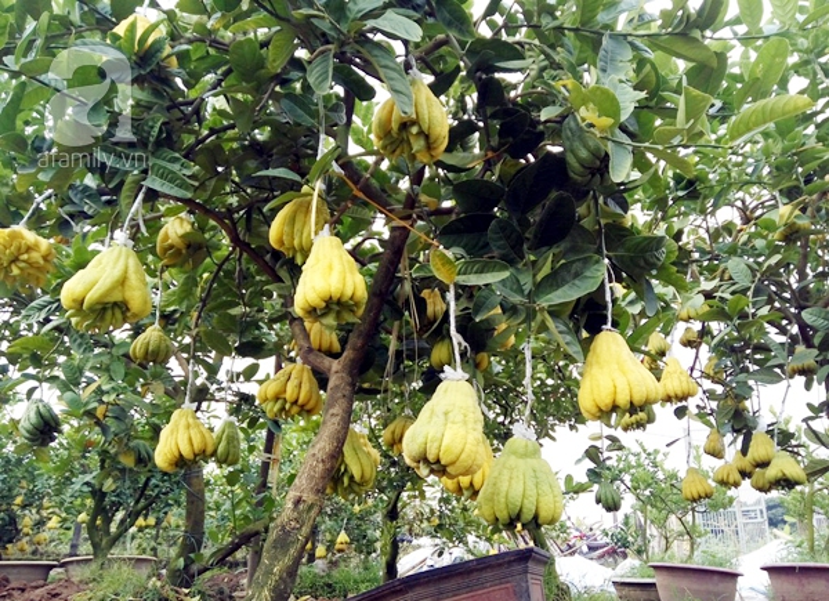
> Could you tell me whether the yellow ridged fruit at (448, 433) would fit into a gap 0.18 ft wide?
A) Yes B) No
B)
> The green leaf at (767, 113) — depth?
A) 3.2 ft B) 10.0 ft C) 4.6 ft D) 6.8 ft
C)
